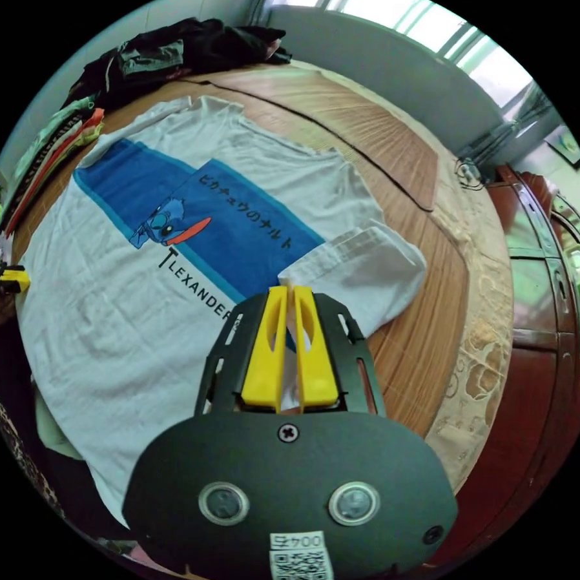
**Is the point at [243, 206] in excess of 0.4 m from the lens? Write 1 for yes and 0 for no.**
0

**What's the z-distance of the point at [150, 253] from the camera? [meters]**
0.173 m

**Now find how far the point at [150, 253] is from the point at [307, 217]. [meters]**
0.206 m

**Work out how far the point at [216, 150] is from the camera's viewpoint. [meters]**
0.232 m

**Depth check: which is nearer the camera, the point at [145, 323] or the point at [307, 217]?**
The point at [145, 323]

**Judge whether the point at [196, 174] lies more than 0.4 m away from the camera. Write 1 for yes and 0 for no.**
0

